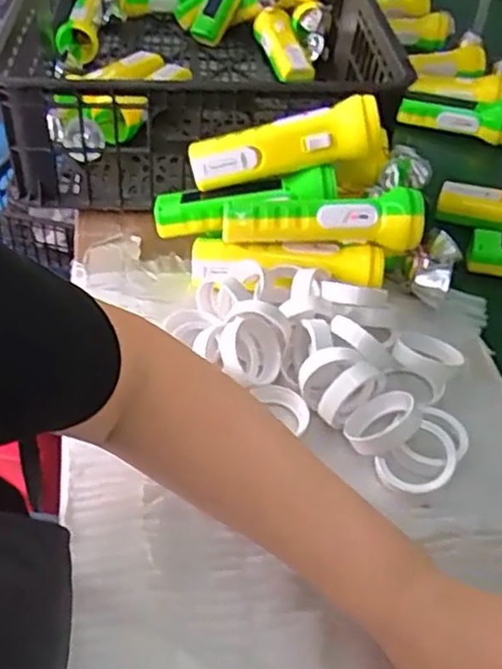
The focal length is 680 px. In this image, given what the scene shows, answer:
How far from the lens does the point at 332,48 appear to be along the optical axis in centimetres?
84.5

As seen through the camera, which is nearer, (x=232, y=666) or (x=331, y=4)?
(x=232, y=666)

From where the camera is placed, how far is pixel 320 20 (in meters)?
0.829

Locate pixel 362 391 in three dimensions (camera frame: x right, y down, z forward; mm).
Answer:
(80, 42, 502)

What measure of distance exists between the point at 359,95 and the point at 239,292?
0.184 m

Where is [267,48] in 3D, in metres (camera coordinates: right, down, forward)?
(0.018, -0.347, 0.851)

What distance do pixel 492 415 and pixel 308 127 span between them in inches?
10.61

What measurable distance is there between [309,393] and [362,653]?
0.606 ft

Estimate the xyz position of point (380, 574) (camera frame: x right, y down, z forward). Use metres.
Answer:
(0.064, 0.120, 0.338)

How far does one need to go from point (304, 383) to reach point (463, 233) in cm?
29.4

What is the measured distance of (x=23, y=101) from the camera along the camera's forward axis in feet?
1.827

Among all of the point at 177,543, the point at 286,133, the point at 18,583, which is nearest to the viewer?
the point at 18,583

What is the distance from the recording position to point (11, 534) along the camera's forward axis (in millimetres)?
237

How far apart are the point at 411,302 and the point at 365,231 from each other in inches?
3.33

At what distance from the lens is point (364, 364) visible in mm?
481

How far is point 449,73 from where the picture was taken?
85.4 cm

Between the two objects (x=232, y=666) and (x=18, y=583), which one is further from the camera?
(x=232, y=666)

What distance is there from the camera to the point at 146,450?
383 millimetres

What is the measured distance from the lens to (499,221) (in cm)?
67.3

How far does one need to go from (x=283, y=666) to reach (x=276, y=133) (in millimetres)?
401

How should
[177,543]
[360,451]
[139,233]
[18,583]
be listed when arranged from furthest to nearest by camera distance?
[139,233] > [360,451] > [177,543] > [18,583]

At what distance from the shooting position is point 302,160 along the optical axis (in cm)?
57.5

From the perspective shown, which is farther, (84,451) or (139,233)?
(139,233)
